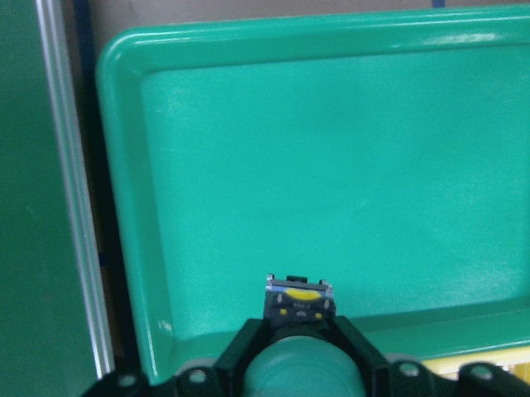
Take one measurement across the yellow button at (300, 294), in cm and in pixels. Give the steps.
Real size ≈ 1.4 cm
Opposite edges: (286, 293), (320, 296)
Apparent size = √((320 − 286)² + (296 − 293)²) = 34 px
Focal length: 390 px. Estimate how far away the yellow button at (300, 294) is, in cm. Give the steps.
Distance from the camera = focal length × real size ÷ apparent size = 390 × 1.4 ÷ 34 = 16.1 cm
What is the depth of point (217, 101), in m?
0.258
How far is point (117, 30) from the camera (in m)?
0.245
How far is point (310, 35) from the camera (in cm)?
24.3
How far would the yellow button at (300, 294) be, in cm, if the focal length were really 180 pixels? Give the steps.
Distance from the camera = focal length × real size ÷ apparent size = 180 × 1.4 ÷ 34 = 7.4 cm
